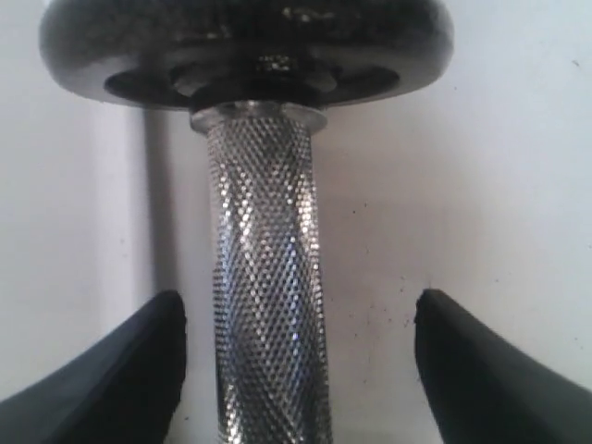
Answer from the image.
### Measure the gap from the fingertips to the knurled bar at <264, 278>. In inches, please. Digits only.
1.1

